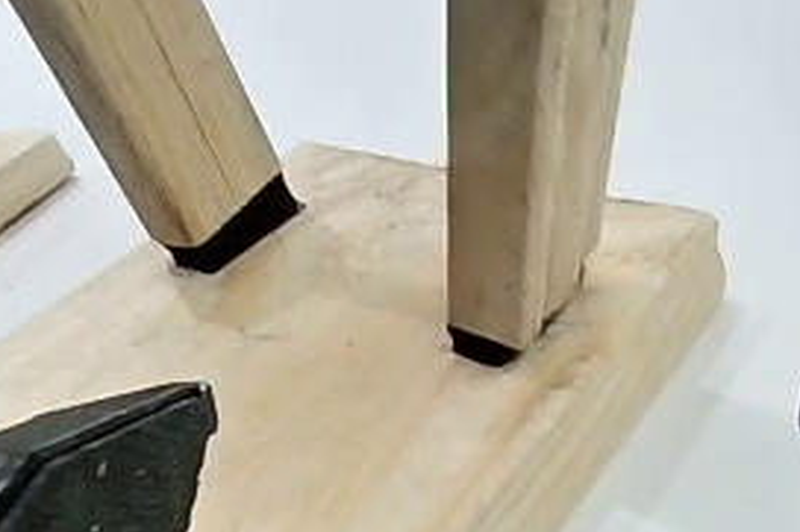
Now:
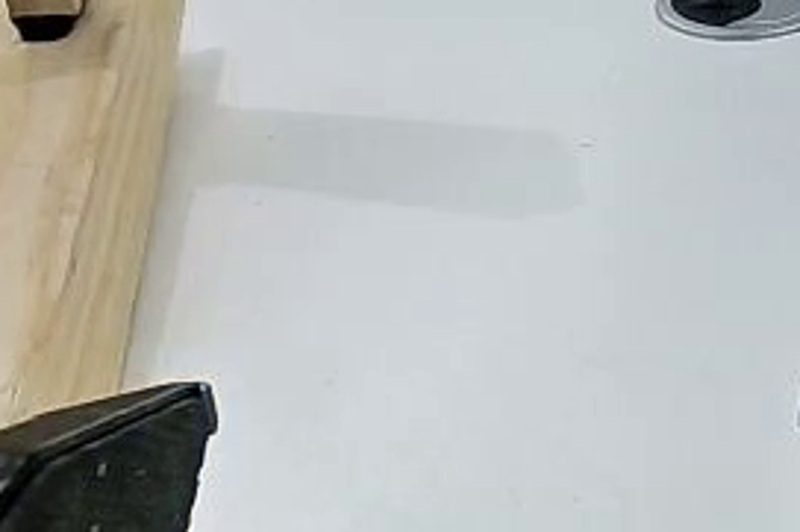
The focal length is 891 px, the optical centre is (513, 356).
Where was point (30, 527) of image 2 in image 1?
on the gripper
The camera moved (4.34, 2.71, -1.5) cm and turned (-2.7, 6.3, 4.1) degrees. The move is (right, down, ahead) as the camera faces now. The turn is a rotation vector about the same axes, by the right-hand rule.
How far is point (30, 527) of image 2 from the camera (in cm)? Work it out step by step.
In image 1: it moves with the camera, so can't triangulate
Depth by eye: about 6.5 cm
